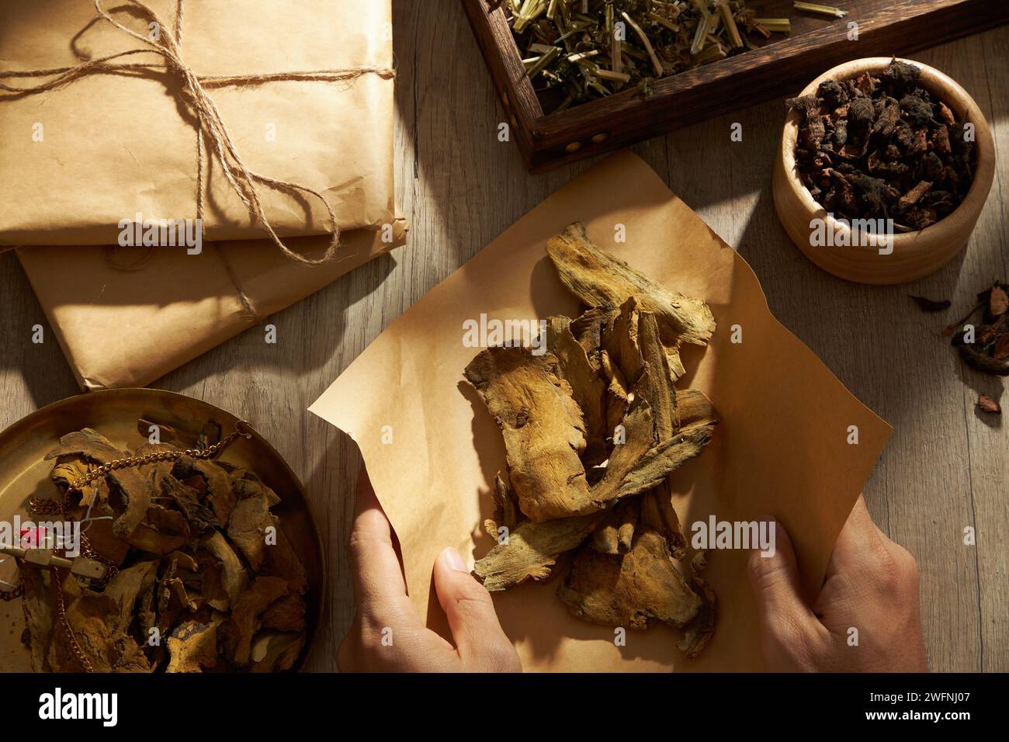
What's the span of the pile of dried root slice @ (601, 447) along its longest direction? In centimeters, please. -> 18 centimeters.
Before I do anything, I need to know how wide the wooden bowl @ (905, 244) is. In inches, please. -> 4 inches.
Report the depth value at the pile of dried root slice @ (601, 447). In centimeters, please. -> 61 centimeters.
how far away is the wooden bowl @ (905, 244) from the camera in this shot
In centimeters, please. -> 60 centimeters.
